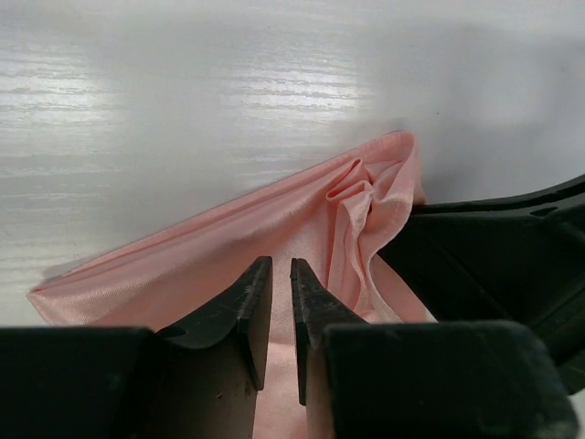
point-to-point distance point (358, 153)–point (386, 262) (inches): 2
shallower of point (228, 394) and point (485, 101): point (228, 394)
point (358, 153) depth (inches): 7
measured depth of point (386, 262) (inches): 7
distance camera to point (25, 16) (inches): 5
